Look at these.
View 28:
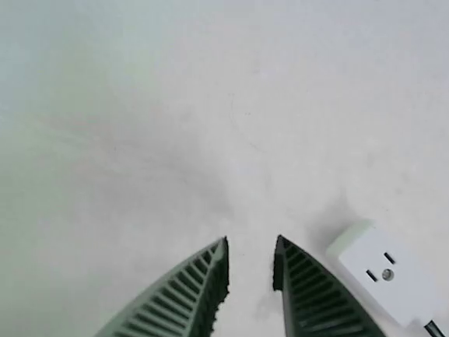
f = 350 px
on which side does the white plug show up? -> right
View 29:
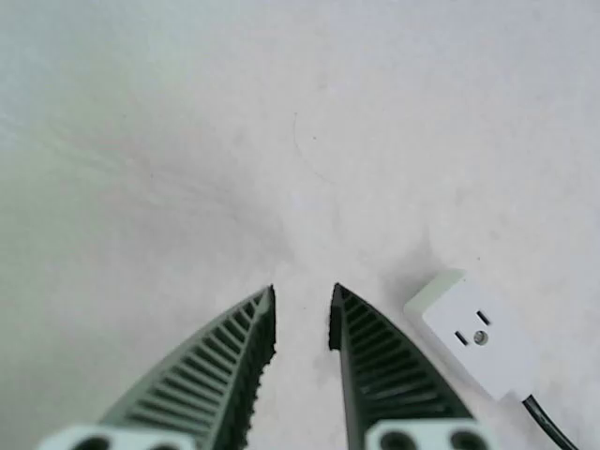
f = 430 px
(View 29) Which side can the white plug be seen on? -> right
